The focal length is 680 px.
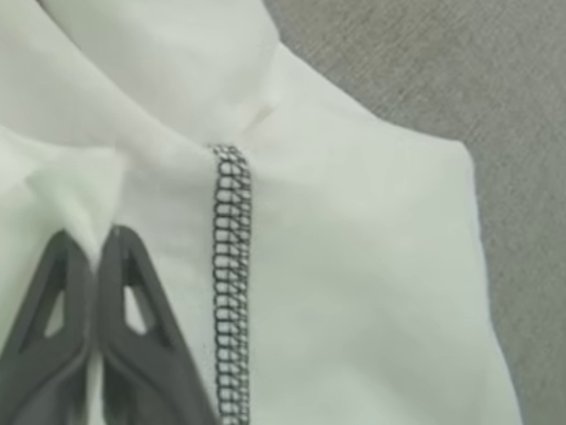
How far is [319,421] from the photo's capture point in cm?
16.1

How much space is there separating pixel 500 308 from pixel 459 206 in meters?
0.061

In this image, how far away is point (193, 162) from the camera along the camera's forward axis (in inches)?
5.96

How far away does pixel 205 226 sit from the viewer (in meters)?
0.153

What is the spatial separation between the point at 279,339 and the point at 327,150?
4.7cm

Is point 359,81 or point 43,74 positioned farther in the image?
point 359,81

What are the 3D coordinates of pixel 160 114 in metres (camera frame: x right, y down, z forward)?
(-0.027, -0.022, 0.152)

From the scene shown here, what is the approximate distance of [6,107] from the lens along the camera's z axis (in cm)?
13.8

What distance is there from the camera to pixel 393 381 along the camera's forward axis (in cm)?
17.2

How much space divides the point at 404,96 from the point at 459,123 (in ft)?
0.089

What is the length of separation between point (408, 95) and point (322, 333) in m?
0.096

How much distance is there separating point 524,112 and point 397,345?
5.31 inches

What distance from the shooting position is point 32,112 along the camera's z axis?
140mm

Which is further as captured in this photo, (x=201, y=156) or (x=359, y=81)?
(x=359, y=81)

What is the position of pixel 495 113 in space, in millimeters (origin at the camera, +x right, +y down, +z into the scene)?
(70, -34, 263)

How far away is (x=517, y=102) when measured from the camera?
274 millimetres

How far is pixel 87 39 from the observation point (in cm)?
14.6

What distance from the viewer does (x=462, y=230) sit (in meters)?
0.193

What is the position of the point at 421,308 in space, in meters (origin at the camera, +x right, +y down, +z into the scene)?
(0.031, 0.022, 0.175)

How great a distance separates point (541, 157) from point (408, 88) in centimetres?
7.1
